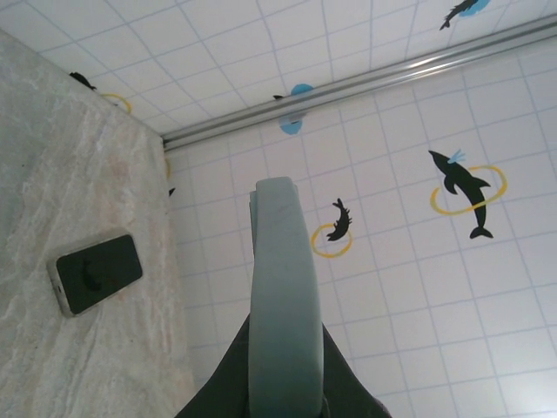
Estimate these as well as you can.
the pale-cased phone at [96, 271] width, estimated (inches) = 3.0
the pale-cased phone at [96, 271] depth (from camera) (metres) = 0.430
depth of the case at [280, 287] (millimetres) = 70
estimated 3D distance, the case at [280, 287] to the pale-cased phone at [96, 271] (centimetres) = 43.2
